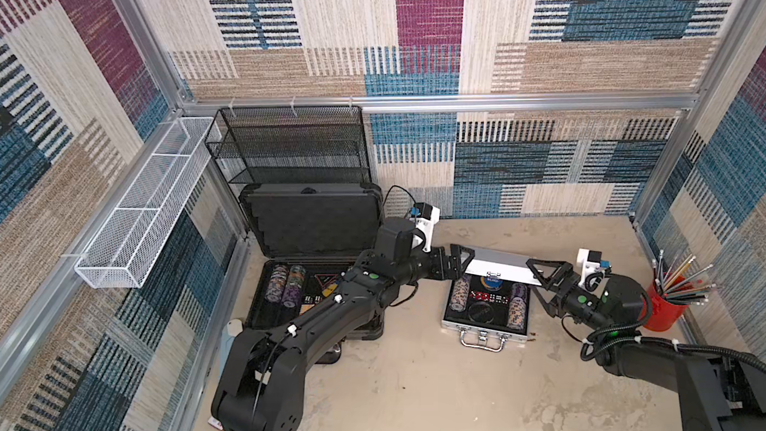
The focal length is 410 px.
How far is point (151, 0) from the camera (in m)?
0.80
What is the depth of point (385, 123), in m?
1.02
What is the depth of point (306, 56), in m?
0.88
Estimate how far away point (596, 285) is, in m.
0.82
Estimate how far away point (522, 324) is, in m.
0.97
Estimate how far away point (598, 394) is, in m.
0.90
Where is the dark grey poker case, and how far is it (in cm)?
(301, 236), 102.3 cm
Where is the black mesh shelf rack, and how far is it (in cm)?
(267, 144), 105.5 cm
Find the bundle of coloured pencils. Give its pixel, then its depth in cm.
(678, 285), 95.9 cm
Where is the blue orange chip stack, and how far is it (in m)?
(273, 293), 1.022 m
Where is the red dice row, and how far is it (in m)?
(475, 294), 1.041 m
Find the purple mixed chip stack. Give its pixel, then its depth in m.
(291, 293), 1.021 m
